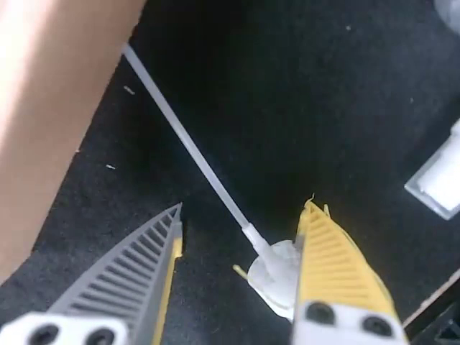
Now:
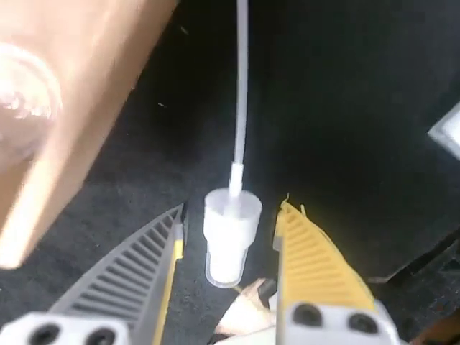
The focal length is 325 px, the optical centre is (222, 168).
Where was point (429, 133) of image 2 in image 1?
[407, 188]
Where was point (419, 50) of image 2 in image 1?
[386, 101]
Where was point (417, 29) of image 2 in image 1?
[382, 79]
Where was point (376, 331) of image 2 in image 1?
on the gripper
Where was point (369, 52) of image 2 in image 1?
[331, 105]
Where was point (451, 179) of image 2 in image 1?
[438, 237]
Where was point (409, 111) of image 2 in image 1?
[382, 166]
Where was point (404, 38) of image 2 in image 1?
[368, 89]
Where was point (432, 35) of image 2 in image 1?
[399, 85]
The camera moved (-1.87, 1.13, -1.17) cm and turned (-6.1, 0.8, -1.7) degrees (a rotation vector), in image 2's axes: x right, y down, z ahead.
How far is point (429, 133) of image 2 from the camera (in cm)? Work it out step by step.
In image 1: (407, 188)
Lens distortion: small
Without the rotation = (407, 188) rotated by (6.1, -0.8, 1.7) degrees = (401, 159)
Parallax in x = 401 − 429 = -28 px
Pixels from centre = 401 − 222 = 179 px
Depth = (focal length × move right − pixels from centre × move ahead) / parallax = (325 × (-1.87) − 179 × (-1.17)) / (-28) = (-607.75 − (-209.43)) / (-28) = -398.32 / (-28) = 14.2 cm
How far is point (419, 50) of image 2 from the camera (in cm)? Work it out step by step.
In image 1: (386, 101)
Lens distortion: small
Without the rotation = (386, 101) rotated by (6.1, -0.8, 1.7) degrees = (387, 70)
Parallax in x = 387 − 419 = -32 px
Pixels from centre = 387 − 222 = 165 px
Depth = (focal length × move right − pixels from centre × move ahead) / parallax = (325 × (-1.87) − 165 × (-1.17)) / (-32) = (-607.75 − (-193.05)) / (-32) = -414.7 / (-32) = 13.0 cm
